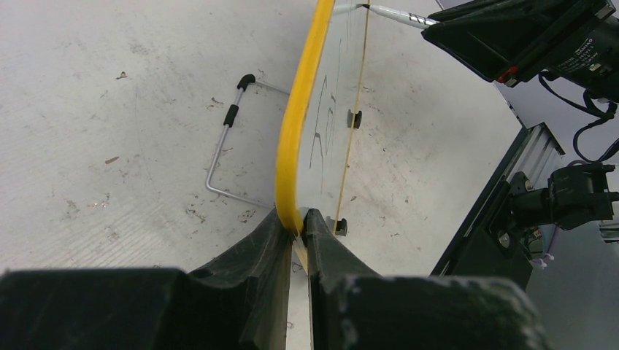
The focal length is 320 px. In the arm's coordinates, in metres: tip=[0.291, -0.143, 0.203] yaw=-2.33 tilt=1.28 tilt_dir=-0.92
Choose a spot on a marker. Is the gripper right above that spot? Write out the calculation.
Marker: at (415, 21)
Where the gripper would land: (208, 256)
Offset right in the picture ≈ 0.129 m
Offset up in the picture ≈ 0.207 m
Picture right, in the arm's axes = (cos(yaw), sin(yaw)) = (cos(-2.33), sin(-2.33)) = (-0.688, -0.725)
Picture up, in the arm's axes = (-sin(yaw), cos(yaw)) = (0.725, -0.688)
Move = offset right * picture right + offset up * picture up = 0.129 * (-0.688, -0.725) + 0.207 * (0.725, -0.688) = (0.061, -0.236) m
Target = tip + move = (0.291, -0.143) + (0.061, -0.236) = (0.352, -0.379) m
Distance to move = sqrt(0.061^2 + (-0.236)^2) = 0.244 m
Lined up (within 0.02 m)? 0.244 >= 0.02, so no
